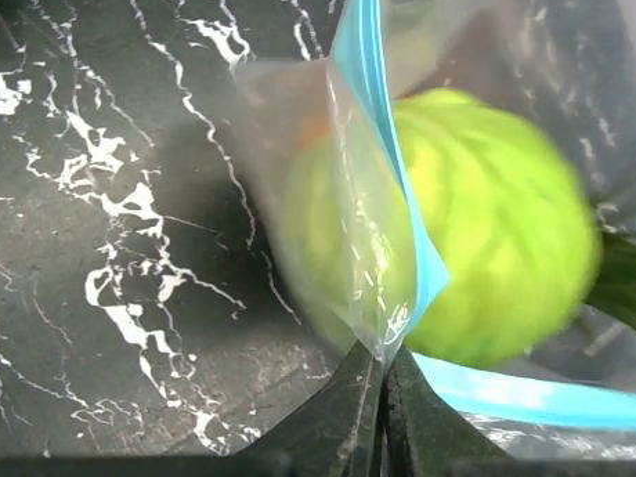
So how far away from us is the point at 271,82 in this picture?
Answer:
Approximately 0.41 m
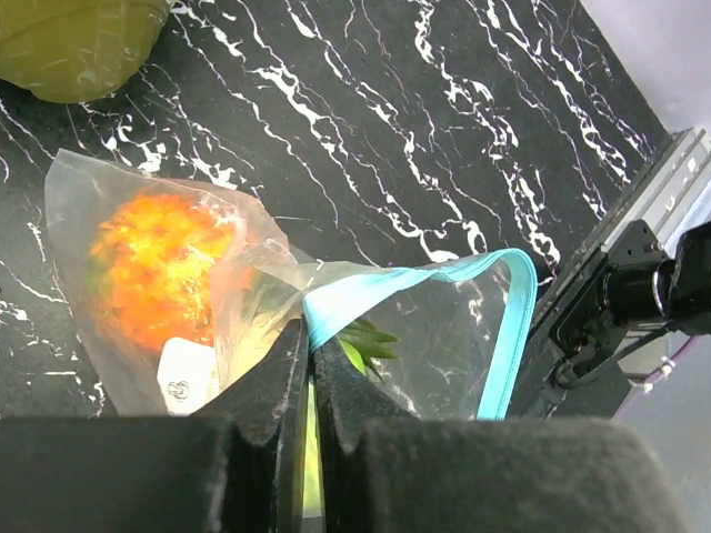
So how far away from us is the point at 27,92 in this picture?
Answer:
Approximately 0.31 m
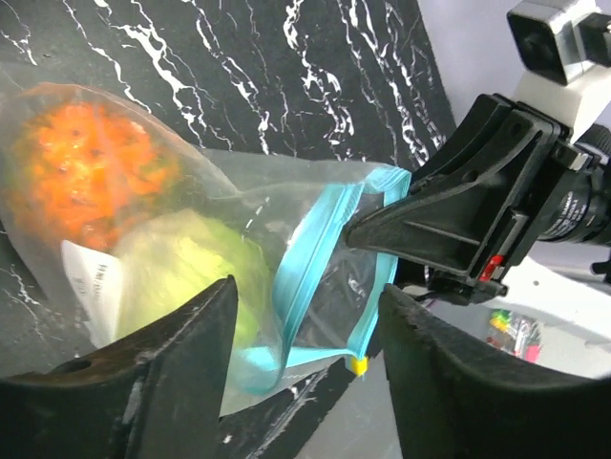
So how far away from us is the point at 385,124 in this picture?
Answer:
Approximately 0.55 m
